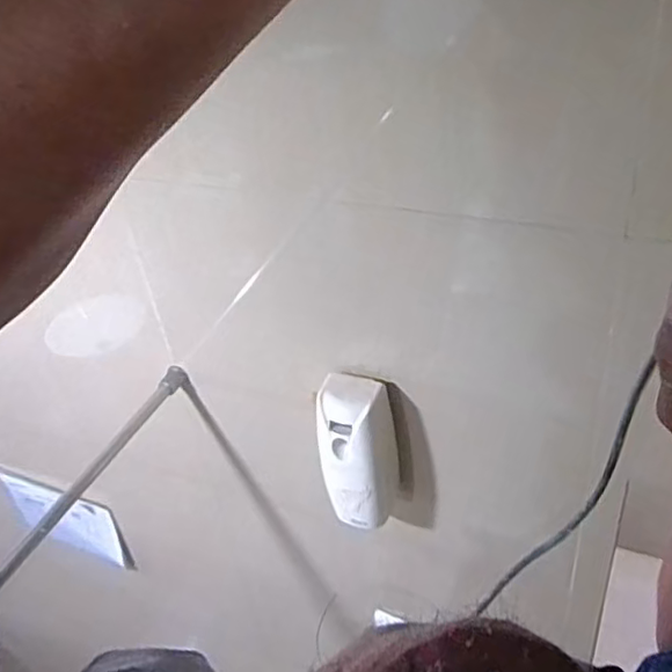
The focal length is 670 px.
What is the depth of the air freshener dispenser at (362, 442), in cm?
88.4
